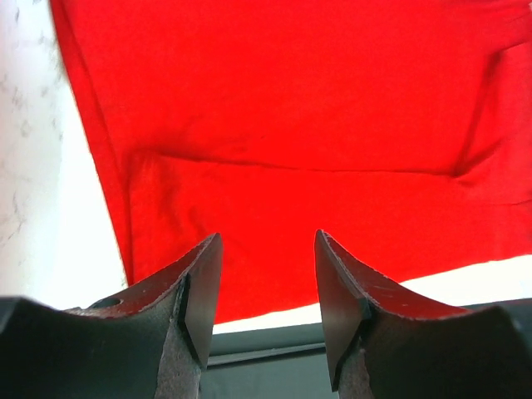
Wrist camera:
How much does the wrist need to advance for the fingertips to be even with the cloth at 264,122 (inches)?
6.8 in along the approach axis.
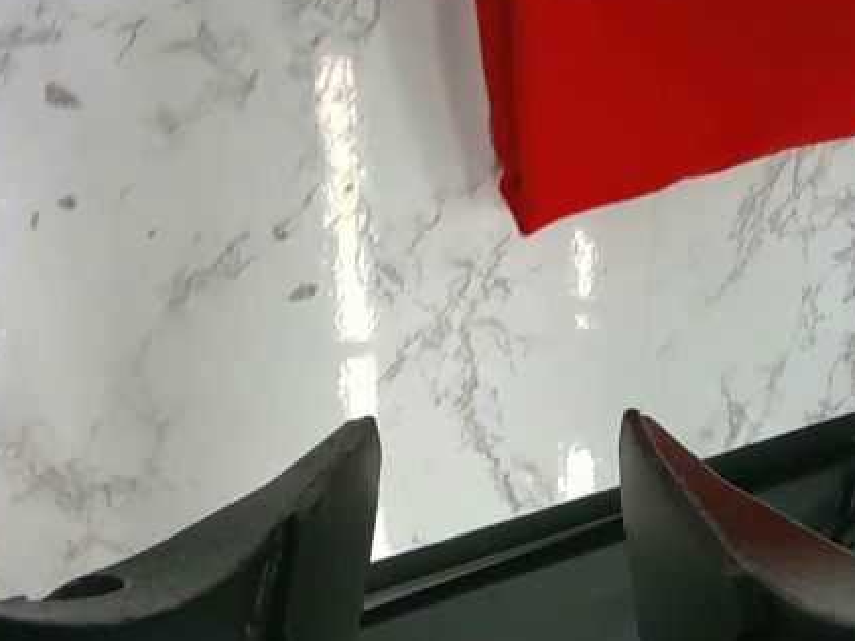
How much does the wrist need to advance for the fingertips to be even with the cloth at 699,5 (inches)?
8.6 in along the approach axis.
